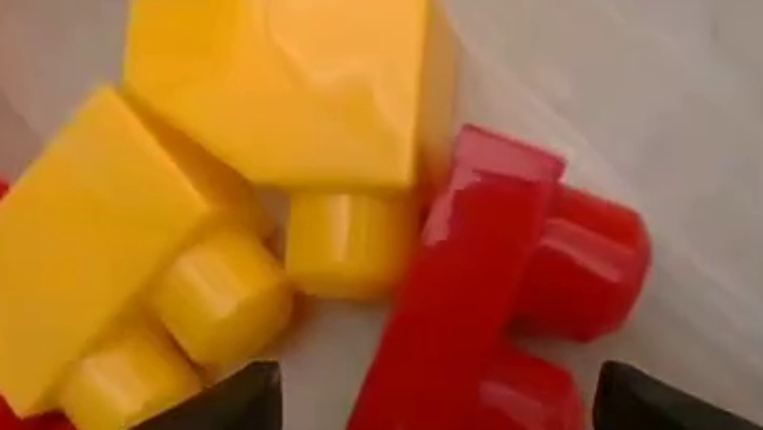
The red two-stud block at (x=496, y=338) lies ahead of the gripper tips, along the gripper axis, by 0.012m.
